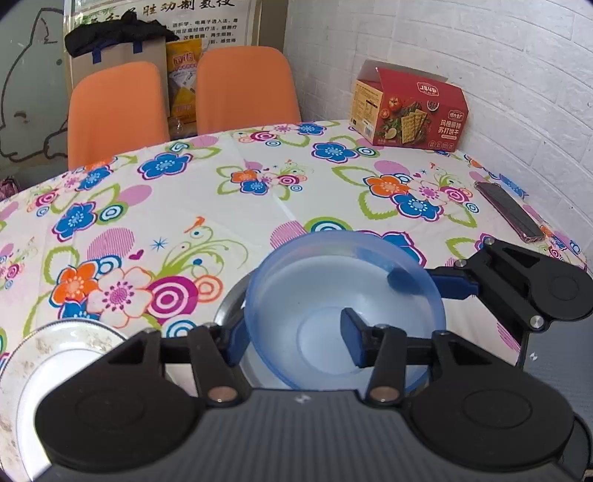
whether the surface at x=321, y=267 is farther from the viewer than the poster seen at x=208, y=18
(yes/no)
no
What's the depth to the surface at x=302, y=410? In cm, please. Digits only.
5.5
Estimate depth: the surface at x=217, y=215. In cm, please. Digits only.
30.4
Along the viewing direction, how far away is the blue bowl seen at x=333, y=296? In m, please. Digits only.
0.156
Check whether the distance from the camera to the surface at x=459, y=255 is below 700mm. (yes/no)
yes
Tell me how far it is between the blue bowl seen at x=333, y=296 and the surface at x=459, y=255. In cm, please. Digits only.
22.0
